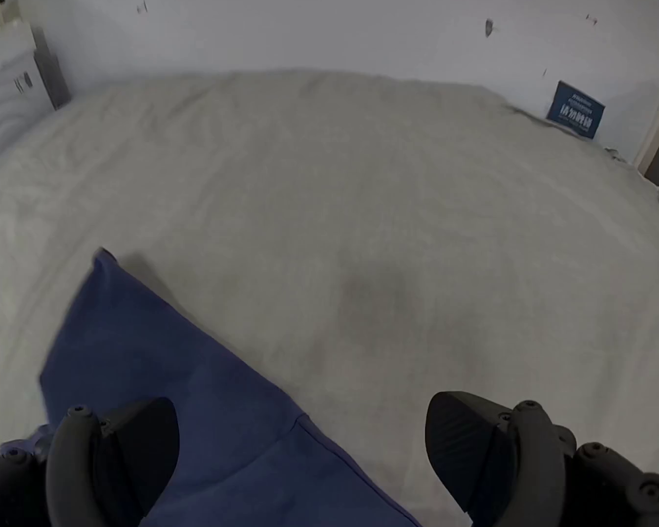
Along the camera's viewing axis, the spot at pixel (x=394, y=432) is 13.5 cm out.
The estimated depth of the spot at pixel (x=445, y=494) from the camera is 11.1 cm.
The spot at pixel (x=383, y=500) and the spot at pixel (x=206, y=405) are 11.3 cm apart.
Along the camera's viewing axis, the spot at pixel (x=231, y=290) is 18.6 cm out.
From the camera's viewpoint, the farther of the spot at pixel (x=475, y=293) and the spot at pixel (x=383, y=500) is the spot at pixel (x=475, y=293).
